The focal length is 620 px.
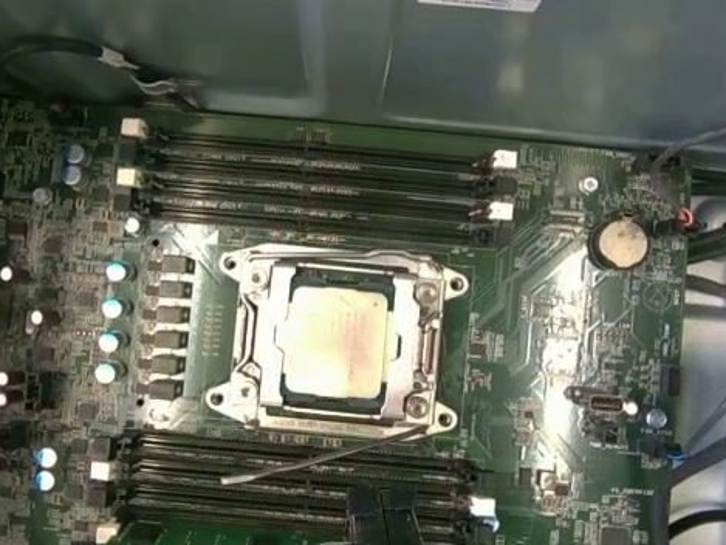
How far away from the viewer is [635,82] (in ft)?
0.649

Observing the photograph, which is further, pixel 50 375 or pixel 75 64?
pixel 50 375

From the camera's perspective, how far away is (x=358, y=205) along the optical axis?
25.5 cm

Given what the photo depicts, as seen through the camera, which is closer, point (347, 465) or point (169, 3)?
point (169, 3)

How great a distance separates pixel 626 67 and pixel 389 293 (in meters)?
0.117

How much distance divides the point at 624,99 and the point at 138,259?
0.195 meters

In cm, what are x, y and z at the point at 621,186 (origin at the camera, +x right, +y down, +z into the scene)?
(10.8, -3.6, 26.1)

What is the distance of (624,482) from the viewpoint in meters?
0.255

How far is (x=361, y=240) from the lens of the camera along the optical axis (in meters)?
0.256

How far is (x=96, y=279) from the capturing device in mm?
251

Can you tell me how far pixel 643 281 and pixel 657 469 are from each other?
78mm

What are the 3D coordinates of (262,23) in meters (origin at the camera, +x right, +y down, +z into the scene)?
(-0.030, -0.073, 0.179)

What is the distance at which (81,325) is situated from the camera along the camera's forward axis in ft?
0.820

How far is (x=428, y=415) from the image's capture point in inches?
9.80

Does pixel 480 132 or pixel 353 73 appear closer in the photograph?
pixel 353 73

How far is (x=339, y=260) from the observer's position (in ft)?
0.830

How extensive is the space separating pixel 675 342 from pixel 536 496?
3.40 inches

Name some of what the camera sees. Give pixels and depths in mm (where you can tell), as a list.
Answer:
- green motherboard [547, 290]: 258 mm
- thin wire locking lever [294, 466]
- cpu cover [256, 342]: 247 mm
